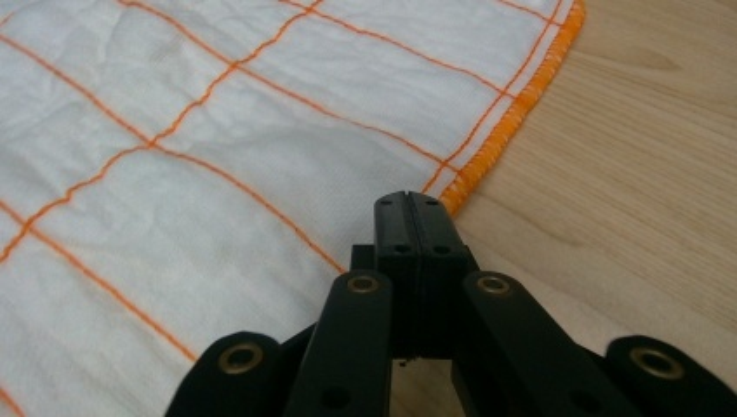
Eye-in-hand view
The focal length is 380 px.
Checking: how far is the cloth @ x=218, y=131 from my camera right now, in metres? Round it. 0.13
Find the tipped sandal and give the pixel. no tipped sandal in this image
